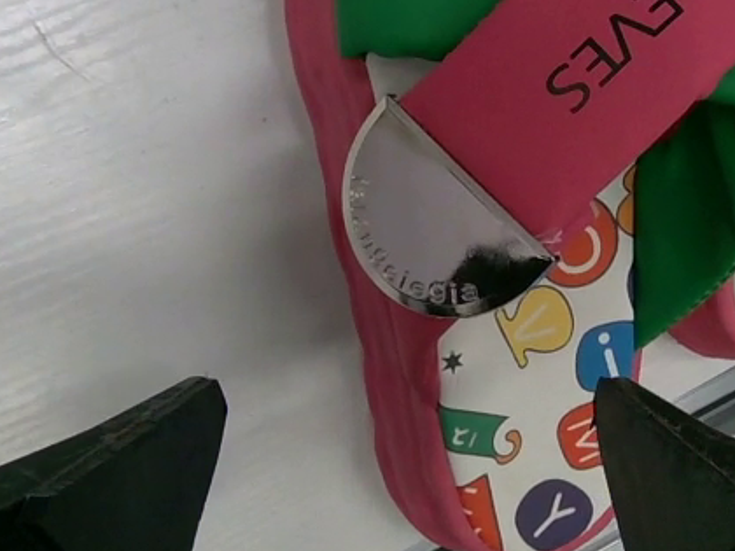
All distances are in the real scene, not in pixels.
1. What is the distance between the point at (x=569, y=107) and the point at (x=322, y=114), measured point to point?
Approximately 0.072 m
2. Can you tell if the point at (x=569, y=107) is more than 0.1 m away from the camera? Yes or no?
Yes
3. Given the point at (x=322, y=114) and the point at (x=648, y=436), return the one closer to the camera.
The point at (x=648, y=436)
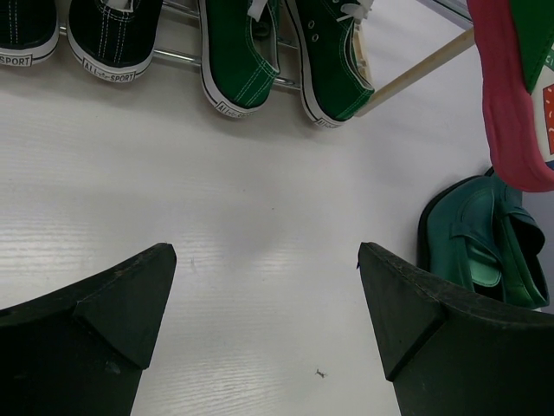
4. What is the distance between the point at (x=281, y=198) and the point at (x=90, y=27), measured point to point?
Approximately 0.232 m
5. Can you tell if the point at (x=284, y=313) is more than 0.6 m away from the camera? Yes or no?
No
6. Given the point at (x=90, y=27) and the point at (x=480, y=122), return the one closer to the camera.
The point at (x=90, y=27)
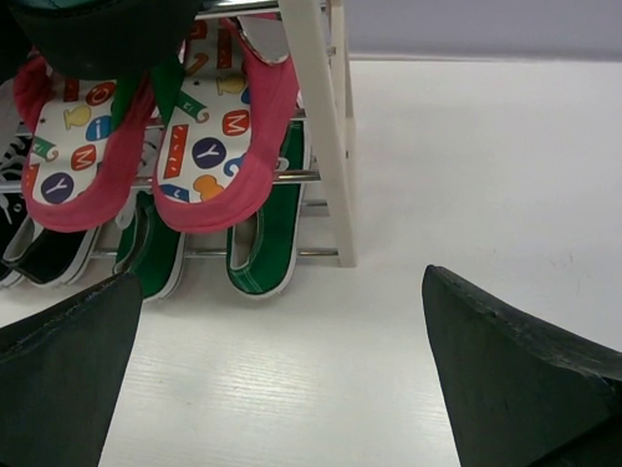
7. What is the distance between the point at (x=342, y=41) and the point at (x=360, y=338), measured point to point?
Approximately 0.282 m
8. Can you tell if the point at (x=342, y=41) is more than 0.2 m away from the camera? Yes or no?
Yes
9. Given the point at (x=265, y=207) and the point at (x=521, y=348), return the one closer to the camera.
The point at (x=521, y=348)
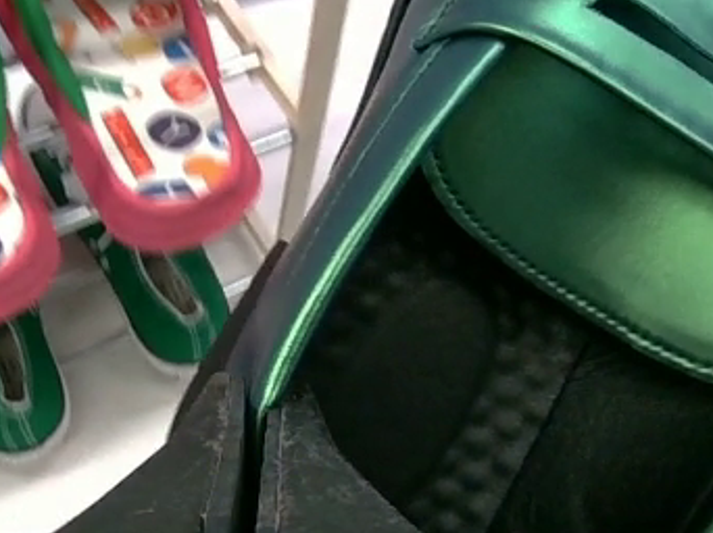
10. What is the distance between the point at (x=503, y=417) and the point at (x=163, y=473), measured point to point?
Approximately 0.110 m
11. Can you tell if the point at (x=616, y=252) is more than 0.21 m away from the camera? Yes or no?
No
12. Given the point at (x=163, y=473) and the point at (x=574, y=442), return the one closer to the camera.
The point at (x=163, y=473)
